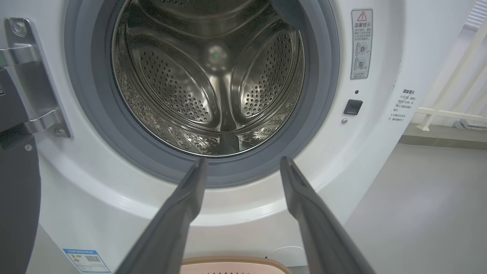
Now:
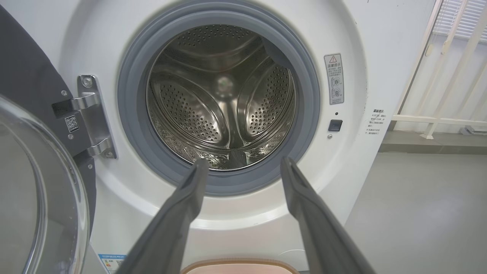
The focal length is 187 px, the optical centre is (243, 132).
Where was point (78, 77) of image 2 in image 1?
[6, 21]
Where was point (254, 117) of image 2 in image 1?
[249, 96]
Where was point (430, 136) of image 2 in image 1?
[427, 128]
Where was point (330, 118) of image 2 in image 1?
[348, 97]
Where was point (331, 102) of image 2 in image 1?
[352, 77]
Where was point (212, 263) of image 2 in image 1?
[194, 260]
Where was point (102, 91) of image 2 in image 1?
[42, 43]
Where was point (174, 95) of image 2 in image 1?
[157, 65]
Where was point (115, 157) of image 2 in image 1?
[68, 136]
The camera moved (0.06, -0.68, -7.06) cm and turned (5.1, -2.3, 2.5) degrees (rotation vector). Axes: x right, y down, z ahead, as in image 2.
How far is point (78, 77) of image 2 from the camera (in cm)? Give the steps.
Same point in image 1: (6, 21)
Lens distortion: too large to triangulate
Depth by eye ~ 24.9 cm
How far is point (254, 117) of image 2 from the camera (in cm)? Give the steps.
Same point in image 1: (249, 96)
Lens distortion: small
Without the rotation = (249, 96) rotated by (-5.1, 2.3, -2.5) degrees = (255, 113)
Disparity in y = 113 - 117 = -4 px, too small to triangulate
Depth by eye ~ 64.1 cm
